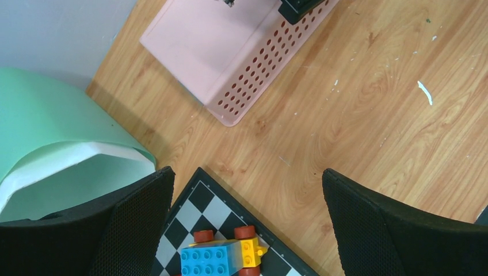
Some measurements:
whats the distance to the mint-green bin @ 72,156 from the gripper fingers
(A) 25cm
(B) 54cm
(C) 12cm
(D) 115cm
Answer: (A)
You're trying to reach the chequered board @ 205,210. Move left or right?
(A) left
(B) right
Answer: (A)
Depth estimate for the chequered board @ 205,210, please.
(A) 24cm
(B) 15cm
(C) 37cm
(D) 10cm
Answer: (C)
